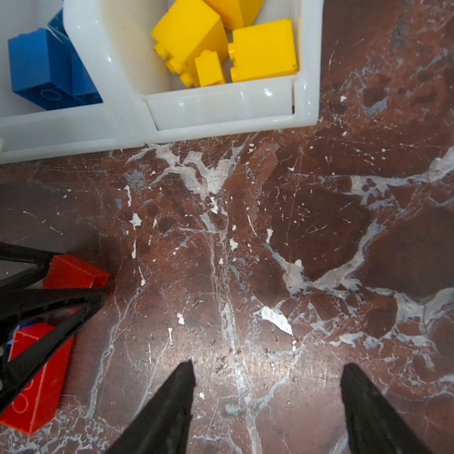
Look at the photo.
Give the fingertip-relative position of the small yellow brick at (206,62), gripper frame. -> I'd say 3.6 cm left, 10.3 cm up and 13.5 cm forward.
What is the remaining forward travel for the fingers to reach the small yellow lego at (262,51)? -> 13.3 cm or so.
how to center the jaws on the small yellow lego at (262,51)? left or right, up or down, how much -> Approximately 0.1 cm right and 10.9 cm up.
